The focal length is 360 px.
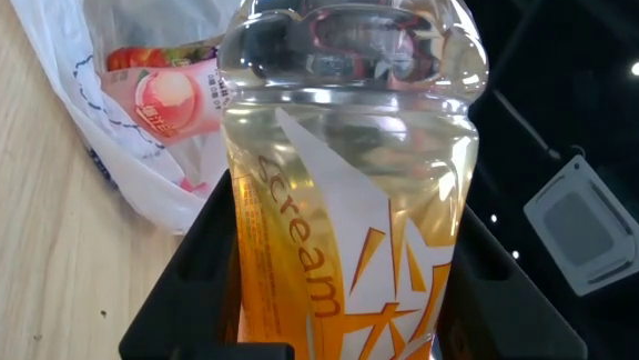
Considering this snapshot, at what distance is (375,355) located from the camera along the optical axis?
0.085 meters

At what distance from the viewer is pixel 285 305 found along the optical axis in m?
0.084

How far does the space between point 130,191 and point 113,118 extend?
60mm

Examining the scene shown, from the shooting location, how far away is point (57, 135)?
228 mm

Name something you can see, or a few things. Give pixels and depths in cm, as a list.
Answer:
- bottle [351,198]: 7.7 cm

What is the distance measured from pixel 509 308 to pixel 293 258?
46mm

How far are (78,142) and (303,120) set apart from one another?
245mm

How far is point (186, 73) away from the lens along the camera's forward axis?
29.3cm

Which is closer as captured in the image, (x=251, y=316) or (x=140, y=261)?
(x=251, y=316)

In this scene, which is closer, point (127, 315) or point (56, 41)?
point (56, 41)

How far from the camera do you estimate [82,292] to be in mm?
216

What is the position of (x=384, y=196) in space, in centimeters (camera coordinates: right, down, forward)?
(1.4, 0.3, 7.7)

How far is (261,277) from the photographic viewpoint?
8.6 centimetres

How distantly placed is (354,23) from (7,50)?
0.719 feet

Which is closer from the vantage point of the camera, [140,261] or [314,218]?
[314,218]

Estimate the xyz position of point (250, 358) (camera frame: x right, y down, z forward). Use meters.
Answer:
(-0.012, 0.030, 0.062)

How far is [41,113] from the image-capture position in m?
0.216

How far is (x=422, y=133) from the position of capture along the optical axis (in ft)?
0.258
